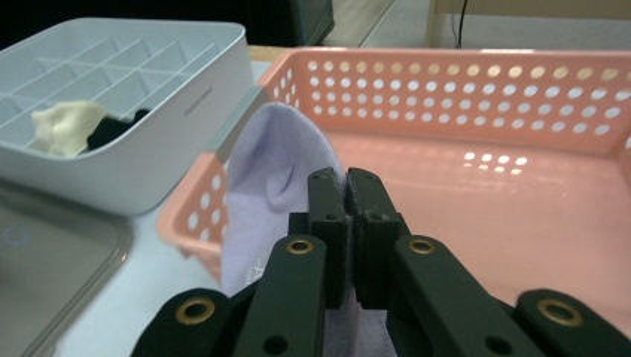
(1) For the log: distance between the spot at pixel (344, 339) and the sock @ (273, 168)?
Solution: 8.4 centimetres
(2) For the log: distance between the spot at pixel (203, 46) and the spot at pixel (329, 269)?
Solution: 41.2 centimetres
(3) For the log: distance between the spot at pixel (503, 81) and the spot at pixel (228, 91)?
Solution: 26.1 centimetres
(4) For the log: distance between the spot at pixel (380, 91) and the spot at pixel (407, 281)?
Solution: 26.0 centimetres
